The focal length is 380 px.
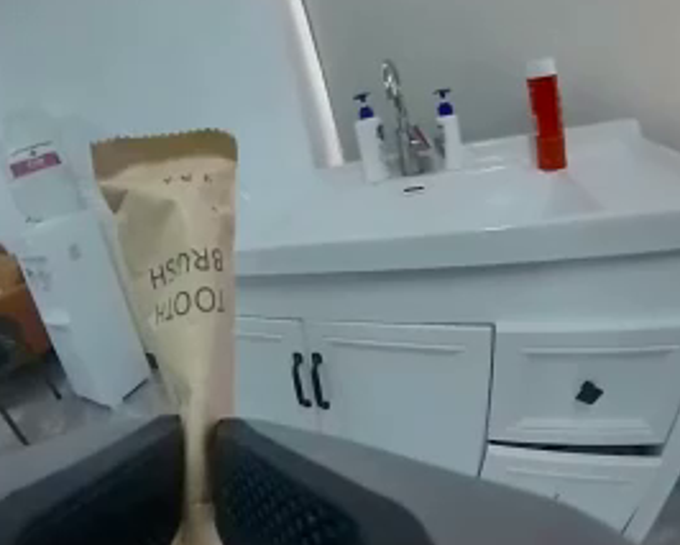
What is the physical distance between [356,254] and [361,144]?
40.9 cm

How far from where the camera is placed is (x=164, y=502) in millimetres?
95

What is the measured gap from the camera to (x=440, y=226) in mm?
542

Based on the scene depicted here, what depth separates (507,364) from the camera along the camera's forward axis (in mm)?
580

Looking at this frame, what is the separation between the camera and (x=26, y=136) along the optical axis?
1.082m

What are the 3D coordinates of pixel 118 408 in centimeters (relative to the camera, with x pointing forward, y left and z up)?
(147.4, 91.7, -62.8)

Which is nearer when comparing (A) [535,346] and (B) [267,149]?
(A) [535,346]

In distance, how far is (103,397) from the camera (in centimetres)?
143.4

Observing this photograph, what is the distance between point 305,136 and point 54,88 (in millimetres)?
1120

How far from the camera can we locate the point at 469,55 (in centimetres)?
93.4

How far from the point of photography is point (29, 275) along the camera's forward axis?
126.5 cm

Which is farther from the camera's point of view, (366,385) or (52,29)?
(52,29)

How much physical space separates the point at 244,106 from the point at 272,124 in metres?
0.103

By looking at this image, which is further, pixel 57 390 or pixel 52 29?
pixel 57 390

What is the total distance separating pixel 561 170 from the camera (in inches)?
29.87

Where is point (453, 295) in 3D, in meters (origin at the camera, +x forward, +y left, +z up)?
(0.570, -0.160, -0.033)

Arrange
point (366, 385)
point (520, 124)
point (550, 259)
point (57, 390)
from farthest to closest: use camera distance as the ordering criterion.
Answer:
point (57, 390)
point (520, 124)
point (366, 385)
point (550, 259)

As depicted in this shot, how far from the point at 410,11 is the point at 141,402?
175.0 cm

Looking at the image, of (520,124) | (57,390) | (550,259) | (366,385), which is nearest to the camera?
(550,259)

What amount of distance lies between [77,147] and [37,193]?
265mm

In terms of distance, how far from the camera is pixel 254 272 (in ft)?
2.106

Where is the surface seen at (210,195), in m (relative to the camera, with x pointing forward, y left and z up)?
(0.113, 0.039, 0.024)

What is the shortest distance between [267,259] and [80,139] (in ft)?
3.951
